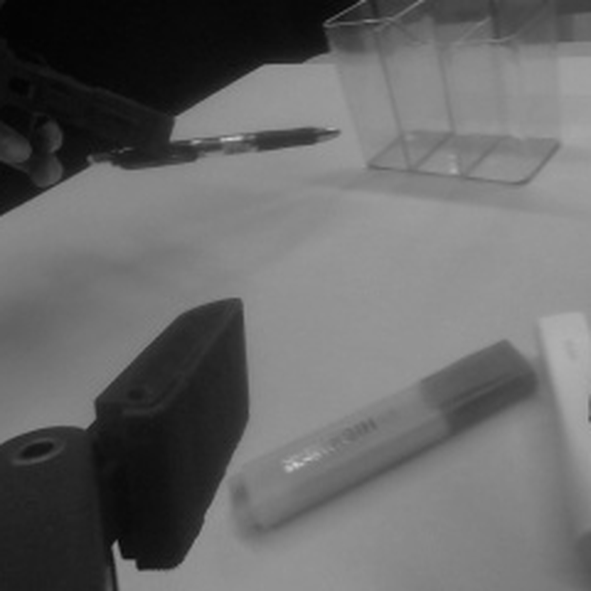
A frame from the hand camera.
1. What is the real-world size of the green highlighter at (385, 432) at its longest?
12.1 centimetres
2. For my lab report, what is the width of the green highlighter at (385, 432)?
2.2 centimetres
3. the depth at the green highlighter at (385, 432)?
19.4 centimetres
